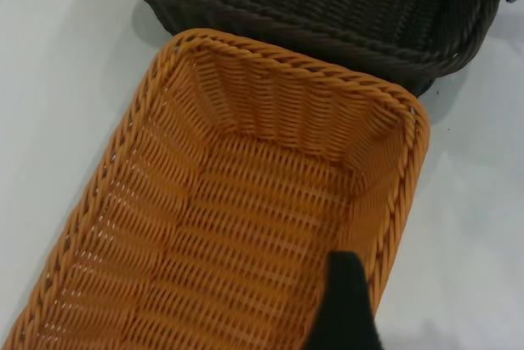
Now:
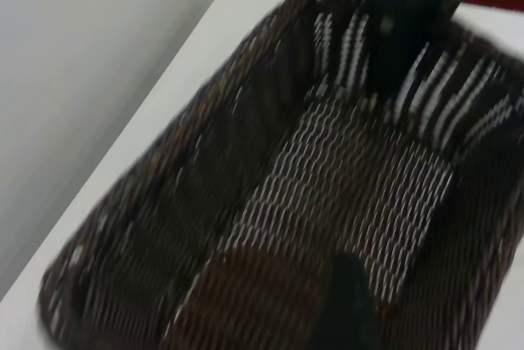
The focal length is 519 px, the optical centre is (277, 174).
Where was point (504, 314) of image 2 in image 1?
[518, 127]
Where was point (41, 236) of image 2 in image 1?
out of view
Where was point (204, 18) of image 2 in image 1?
out of view
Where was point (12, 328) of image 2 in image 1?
out of view
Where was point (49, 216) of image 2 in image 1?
out of view
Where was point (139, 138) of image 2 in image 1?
out of view
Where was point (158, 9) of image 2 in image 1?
out of view
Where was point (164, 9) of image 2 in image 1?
out of view
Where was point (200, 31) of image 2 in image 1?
out of view
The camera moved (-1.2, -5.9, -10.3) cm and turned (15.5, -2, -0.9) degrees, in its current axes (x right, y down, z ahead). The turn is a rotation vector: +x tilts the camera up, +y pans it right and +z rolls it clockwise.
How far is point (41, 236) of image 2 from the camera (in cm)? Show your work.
Match in image 1: out of view, so can't triangulate
Estimated depth ~ 78.2 cm
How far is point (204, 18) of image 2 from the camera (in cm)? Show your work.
Match in image 1: out of view, so can't triangulate
Estimated depth ~ 90.5 cm
